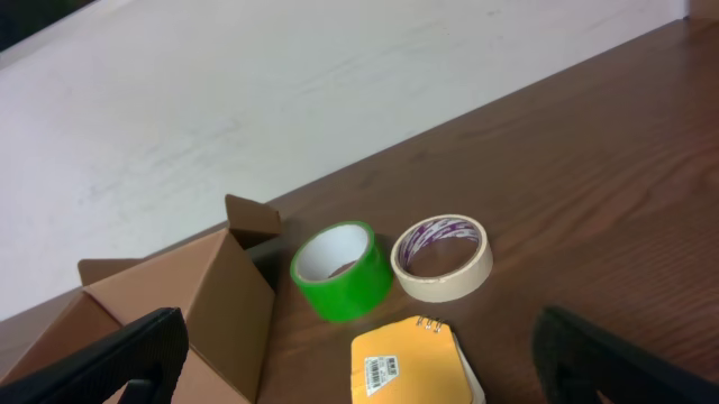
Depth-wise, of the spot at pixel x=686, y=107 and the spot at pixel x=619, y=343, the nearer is the spot at pixel x=619, y=343.
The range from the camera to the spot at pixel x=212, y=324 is 284 millimetres.
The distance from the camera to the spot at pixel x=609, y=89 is 482 millimetres.
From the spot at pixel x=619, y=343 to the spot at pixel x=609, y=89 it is 533 millimetres.
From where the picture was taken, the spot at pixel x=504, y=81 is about 587 millimetres away.
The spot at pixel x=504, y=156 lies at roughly 452 millimetres from the camera.
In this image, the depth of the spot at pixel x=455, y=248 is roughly 356 millimetres.
